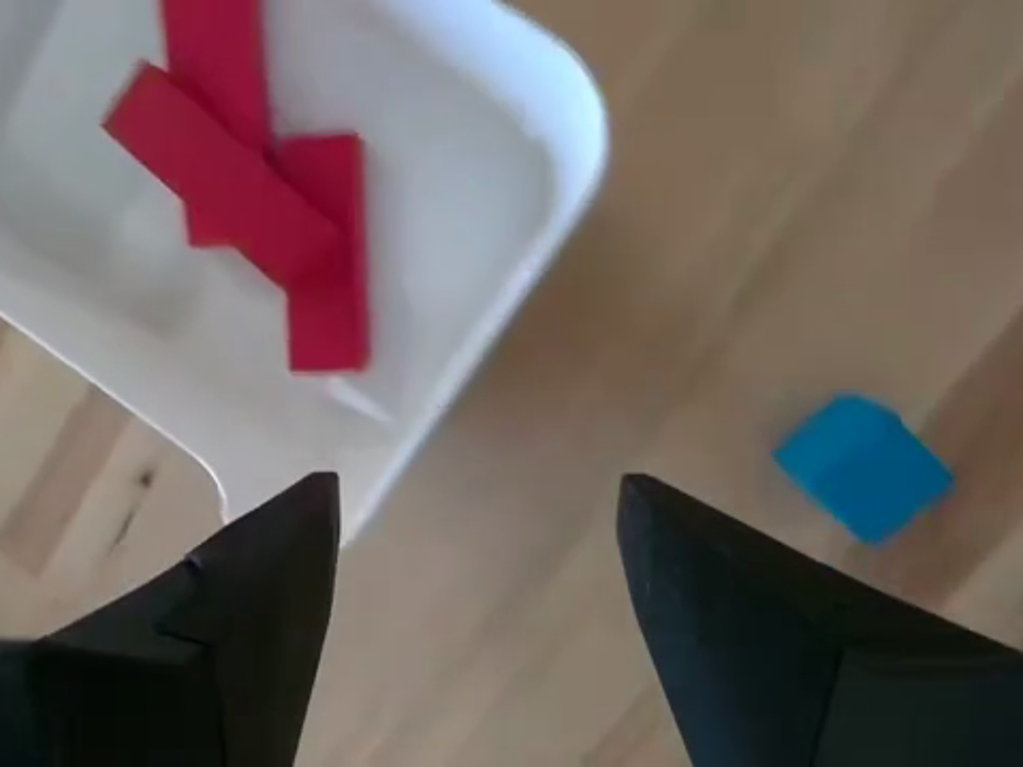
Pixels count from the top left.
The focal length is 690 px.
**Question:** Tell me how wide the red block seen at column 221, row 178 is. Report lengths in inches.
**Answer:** Best guess: 1.0 in.

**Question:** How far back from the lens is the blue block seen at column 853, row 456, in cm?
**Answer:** I'd say 19.5 cm.

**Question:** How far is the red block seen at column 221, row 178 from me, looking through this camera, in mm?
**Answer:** It's about 208 mm away.

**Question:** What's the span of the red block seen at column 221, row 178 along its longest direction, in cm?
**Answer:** About 7.9 cm.

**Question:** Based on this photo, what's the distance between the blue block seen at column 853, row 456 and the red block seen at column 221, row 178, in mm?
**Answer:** roughly 202 mm

